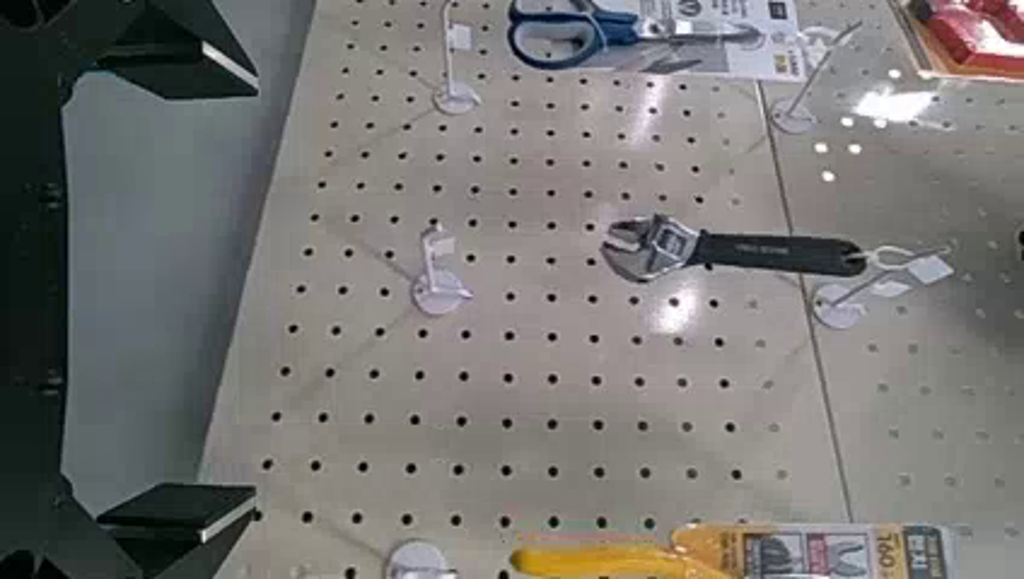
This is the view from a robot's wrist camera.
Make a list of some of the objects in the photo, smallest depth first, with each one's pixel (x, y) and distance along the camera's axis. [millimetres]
1. blue handled scissors: [590, 30]; 346 mm
2. white pegboard hook: [438, 290]; 355 mm
3. white pegboard hook: [836, 307]; 371 mm
4. white pegboard hook: [455, 97]; 428 mm
5. white pegboard hook: [790, 114]; 436 mm

